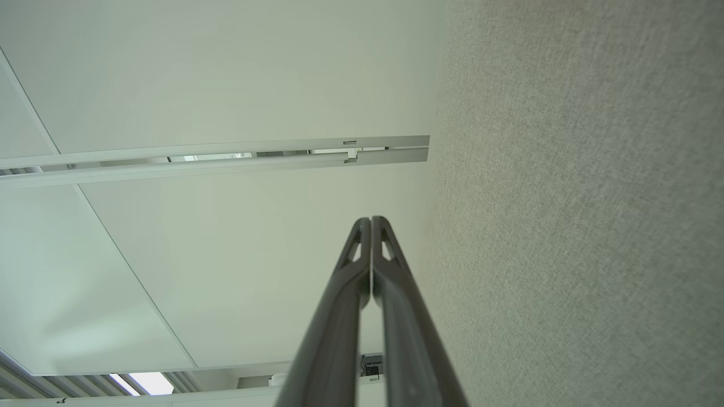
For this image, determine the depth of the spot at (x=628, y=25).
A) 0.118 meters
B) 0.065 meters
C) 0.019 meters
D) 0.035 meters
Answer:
A
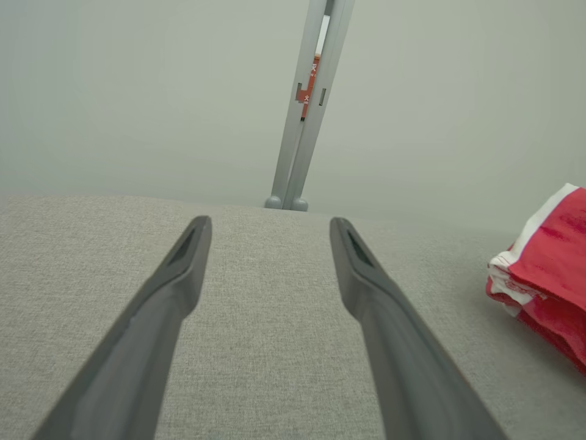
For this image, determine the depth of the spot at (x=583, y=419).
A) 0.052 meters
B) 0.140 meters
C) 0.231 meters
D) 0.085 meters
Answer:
C
